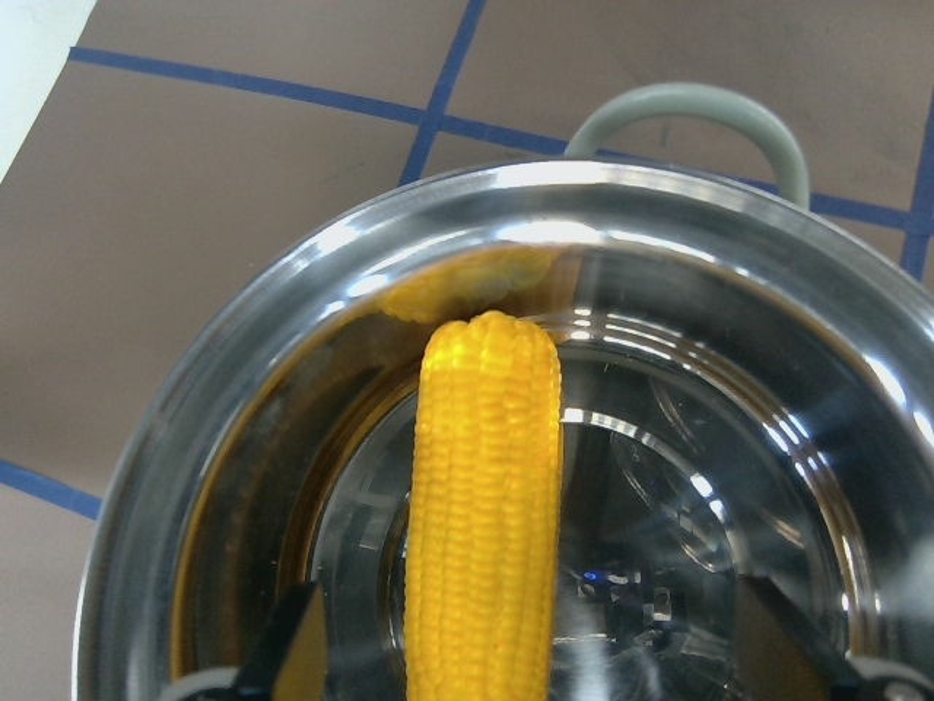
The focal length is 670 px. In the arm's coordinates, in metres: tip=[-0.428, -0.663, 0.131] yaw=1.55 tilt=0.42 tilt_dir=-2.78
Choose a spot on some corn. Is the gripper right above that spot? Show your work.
Corn: at (482, 558)
Spot straight below the gripper: (536, 586)
Gap right in the image: about -0.015 m
Gap up in the image: about 0.009 m
Image right, in the arm's axes = (cos(yaw), sin(yaw)) = (cos(1.55), sin(1.55)) = (0.021, 1.000)
Image up, in the arm's axes = (-sin(yaw), cos(yaw)) = (-1.000, 0.021)
Move = gap right * image right + gap up * image up = -0.015 * (0.021, 1.000) + 0.009 * (-1.000, 0.021) = (-0.009, -0.015) m
New position = tip + move = (-0.428, -0.663) + (-0.009, -0.015) = (-0.437, -0.678) m
Length of the move = sqrt((-0.009)^2 + (-0.015)^2) = 0.017 m
Lined up (within 0.02 m)? 0.017 < 0.02, so yes
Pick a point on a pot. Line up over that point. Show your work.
Pot: at (747, 354)
Spot straight below the gripper: (536, 586)
Gap right in the image: about 0.067 m
Gap up in the image: about 0.067 m
Image right, in the arm's axes = (cos(yaw), sin(yaw)) = (cos(1.55), sin(1.55)) = (0.021, 1.000)
Image up, in the arm's axes = (-sin(yaw), cos(yaw)) = (-1.000, 0.021)
Move = gap right * image right + gap up * image up = 0.067 * (0.021, 1.000) + 0.067 * (-1.000, 0.021) = (-0.066, 0.068) m
New position = tip + move = (-0.428, -0.663) + (-0.066, 0.068) = (-0.494, -0.595) m
Length of the move = sqrt((-0.066)^2 + 0.068^2) = 0.095 m
Lined up before moving (within 0.02 m)? 0.095 >= 0.02, so no
